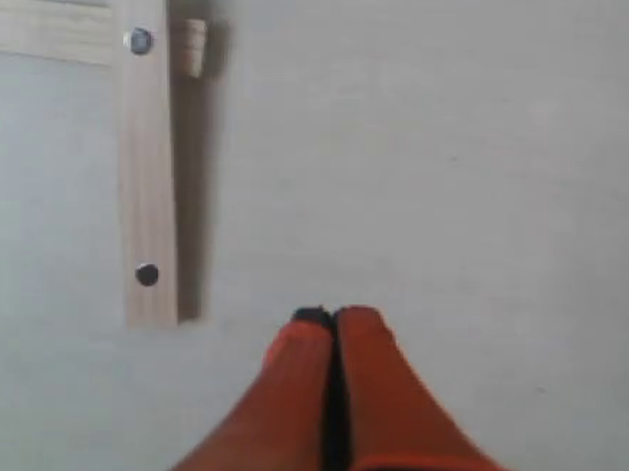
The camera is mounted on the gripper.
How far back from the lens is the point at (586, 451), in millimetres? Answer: 234mm
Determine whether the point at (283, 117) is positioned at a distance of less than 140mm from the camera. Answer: No
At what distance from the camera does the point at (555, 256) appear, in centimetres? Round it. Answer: 22cm
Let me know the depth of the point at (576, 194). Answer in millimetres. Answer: 218mm
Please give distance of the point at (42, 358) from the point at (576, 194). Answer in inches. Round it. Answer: 7in
